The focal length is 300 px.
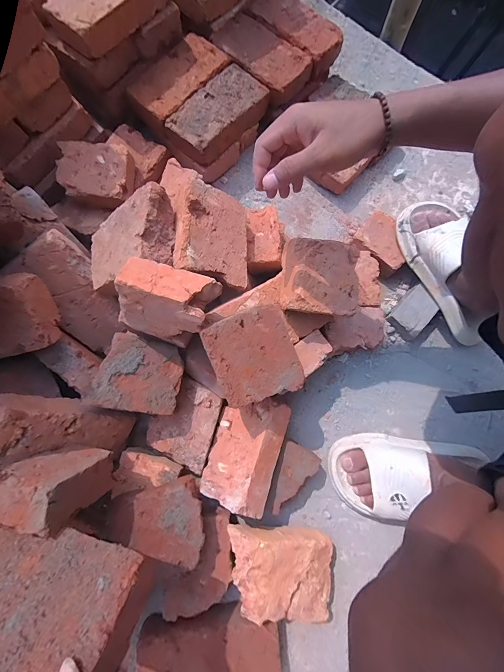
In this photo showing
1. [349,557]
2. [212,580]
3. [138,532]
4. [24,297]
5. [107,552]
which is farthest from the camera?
[349,557]

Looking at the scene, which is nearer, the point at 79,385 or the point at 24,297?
the point at 24,297

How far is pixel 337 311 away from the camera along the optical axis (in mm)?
418

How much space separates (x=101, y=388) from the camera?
1.307 feet

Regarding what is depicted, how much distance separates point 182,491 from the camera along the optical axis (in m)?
0.438

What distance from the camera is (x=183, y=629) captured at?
455 millimetres

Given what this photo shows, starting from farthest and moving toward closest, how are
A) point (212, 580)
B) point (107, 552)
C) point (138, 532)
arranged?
point (212, 580)
point (138, 532)
point (107, 552)

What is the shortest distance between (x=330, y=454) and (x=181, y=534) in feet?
0.841

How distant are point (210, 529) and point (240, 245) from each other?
0.430 meters

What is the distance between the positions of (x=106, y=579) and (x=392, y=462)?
40.3 cm

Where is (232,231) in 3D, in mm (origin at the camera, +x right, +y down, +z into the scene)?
(-29, -157, 434)

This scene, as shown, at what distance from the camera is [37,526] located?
0.306 meters

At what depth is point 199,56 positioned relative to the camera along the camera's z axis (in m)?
0.543

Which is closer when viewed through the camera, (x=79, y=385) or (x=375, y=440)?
(x=79, y=385)

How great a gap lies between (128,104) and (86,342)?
46.3cm

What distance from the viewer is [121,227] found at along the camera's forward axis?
0.403 metres

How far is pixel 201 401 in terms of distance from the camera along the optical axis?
0.490 m

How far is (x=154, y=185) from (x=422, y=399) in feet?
1.821

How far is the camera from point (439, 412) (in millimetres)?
549

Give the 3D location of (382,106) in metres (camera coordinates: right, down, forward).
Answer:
(0.116, -0.205, 0.255)

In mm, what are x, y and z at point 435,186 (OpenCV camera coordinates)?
(380, -313, 614)

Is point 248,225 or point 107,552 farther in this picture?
point 248,225

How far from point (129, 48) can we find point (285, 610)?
93.1cm
